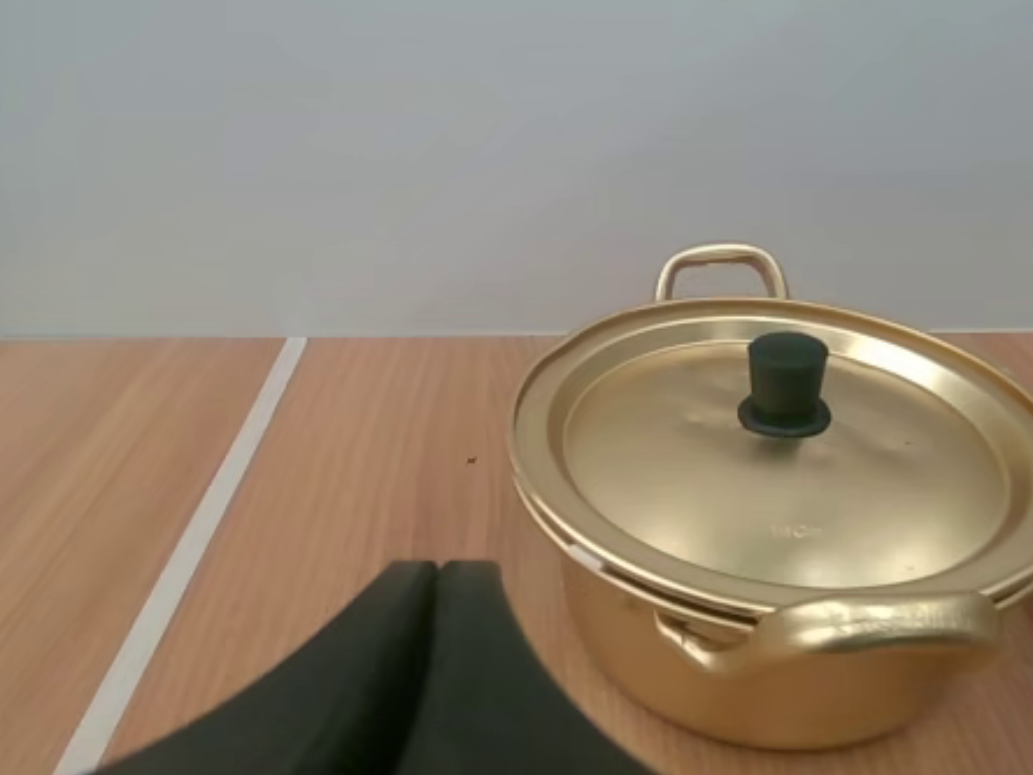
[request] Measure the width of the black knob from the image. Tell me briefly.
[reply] About 2.1 centimetres across.
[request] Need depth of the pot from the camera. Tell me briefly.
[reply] 21.7 centimetres from the camera.
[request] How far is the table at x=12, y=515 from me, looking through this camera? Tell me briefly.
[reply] It's 36.6 centimetres away.
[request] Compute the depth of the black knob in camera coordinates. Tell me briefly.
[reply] Close to 26.6 centimetres.
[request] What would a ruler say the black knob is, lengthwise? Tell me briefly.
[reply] around 3.2 centimetres
